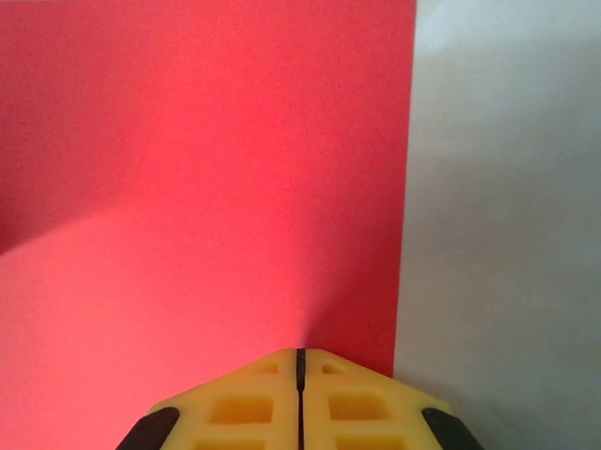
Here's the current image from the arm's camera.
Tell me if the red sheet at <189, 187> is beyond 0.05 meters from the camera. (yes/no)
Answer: Yes.
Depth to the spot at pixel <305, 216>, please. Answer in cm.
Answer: It's about 8.3 centimeters away.
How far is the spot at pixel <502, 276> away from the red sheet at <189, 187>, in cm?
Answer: I'd say 7.7 centimeters.
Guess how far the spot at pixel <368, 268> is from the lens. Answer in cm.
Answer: Its depth is about 7.7 centimeters.
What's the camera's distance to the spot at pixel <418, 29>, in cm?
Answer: Somewhere near 6.0 centimeters.
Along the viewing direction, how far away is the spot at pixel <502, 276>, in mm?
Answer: Close to 61 millimeters.
